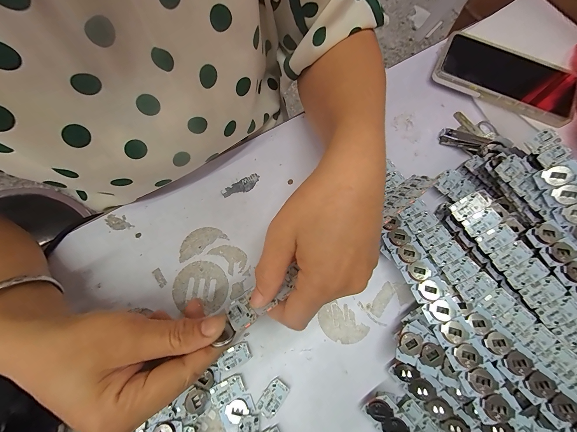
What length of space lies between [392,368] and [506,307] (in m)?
0.11

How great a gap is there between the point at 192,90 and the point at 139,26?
0.151 feet

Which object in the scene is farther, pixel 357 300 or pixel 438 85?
pixel 438 85

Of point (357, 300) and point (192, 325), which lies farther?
point (357, 300)

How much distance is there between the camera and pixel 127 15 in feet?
0.47

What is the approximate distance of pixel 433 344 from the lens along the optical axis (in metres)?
0.21

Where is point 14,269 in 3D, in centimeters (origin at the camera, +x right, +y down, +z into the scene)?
(-23.3, 4.6, 21.3)

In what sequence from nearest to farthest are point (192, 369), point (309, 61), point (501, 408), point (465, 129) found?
point (192, 369)
point (501, 408)
point (309, 61)
point (465, 129)

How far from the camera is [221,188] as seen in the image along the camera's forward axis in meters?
0.29

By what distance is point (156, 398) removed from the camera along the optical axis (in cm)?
14.8

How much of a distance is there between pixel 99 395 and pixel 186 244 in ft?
0.47

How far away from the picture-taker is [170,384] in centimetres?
15.4

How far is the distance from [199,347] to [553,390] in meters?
0.27

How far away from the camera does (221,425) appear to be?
0.22 metres

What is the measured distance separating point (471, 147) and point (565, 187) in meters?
0.10

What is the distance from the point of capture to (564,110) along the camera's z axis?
29.6 cm

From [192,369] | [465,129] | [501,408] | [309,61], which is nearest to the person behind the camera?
[192,369]

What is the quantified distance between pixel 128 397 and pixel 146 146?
0.17 metres

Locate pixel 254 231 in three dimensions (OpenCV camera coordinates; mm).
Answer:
(-37, 17, 274)

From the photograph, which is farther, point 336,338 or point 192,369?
point 336,338

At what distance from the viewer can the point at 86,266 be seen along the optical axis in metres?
0.26

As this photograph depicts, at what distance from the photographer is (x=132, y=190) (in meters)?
0.23

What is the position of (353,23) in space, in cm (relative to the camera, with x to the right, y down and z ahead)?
(5.9, -17.5, 22.8)
